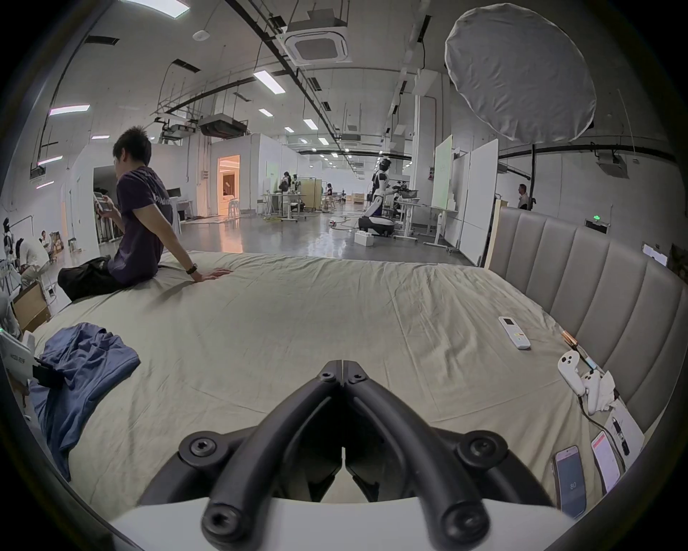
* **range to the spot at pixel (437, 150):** 141.6 in.
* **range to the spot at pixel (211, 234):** 153.9 in.
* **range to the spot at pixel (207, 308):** 19.4 in.
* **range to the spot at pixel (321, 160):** 244.7 in.
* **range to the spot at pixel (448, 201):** 127.9 in.
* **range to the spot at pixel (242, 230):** 167.6 in.
